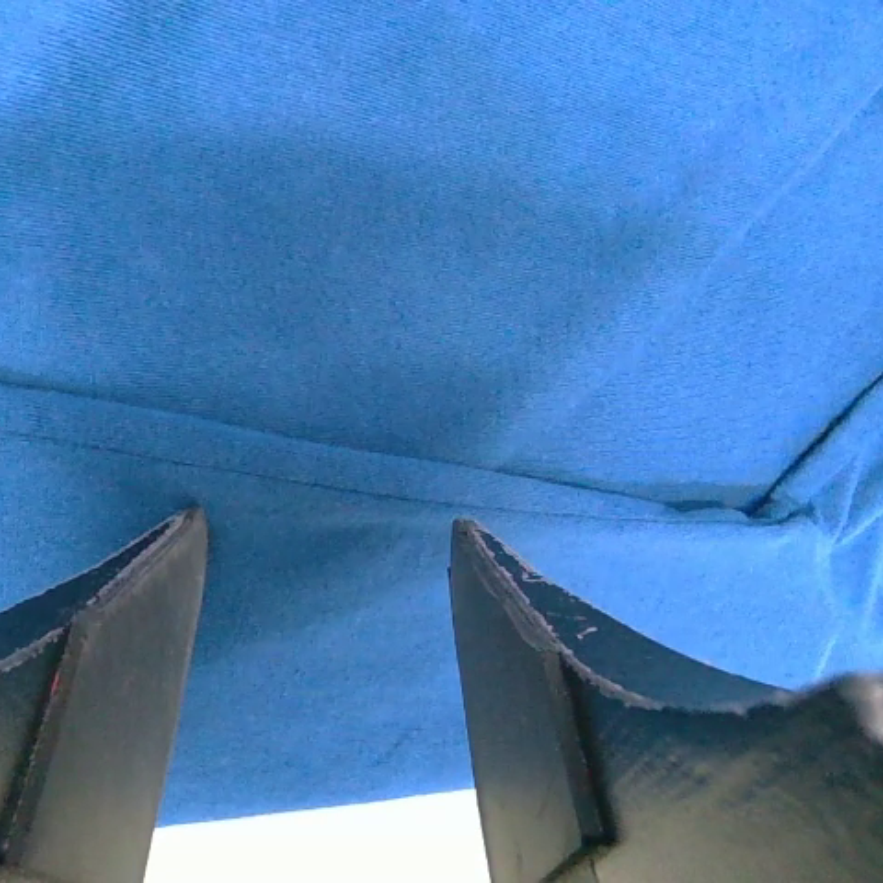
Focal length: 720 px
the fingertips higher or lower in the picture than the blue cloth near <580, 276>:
Lower
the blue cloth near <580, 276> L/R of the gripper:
Right
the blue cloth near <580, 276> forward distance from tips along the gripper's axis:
0.06 m
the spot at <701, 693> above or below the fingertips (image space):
Below
